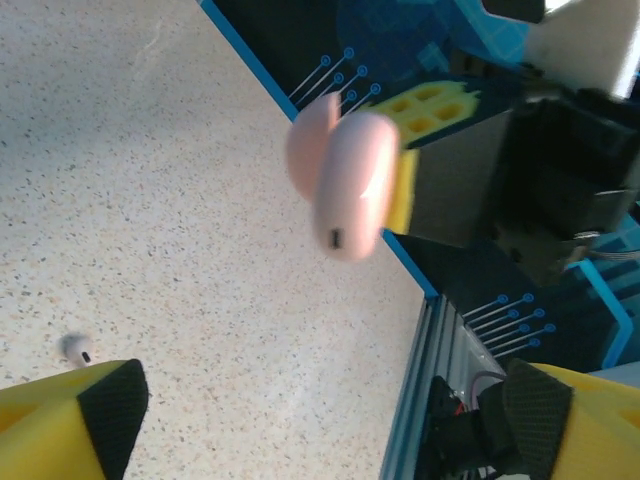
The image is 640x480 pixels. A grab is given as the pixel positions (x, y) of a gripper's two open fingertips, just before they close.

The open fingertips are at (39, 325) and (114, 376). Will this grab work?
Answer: Yes

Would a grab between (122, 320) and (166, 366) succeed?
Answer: No

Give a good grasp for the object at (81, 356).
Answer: [[68, 333], [93, 369]]

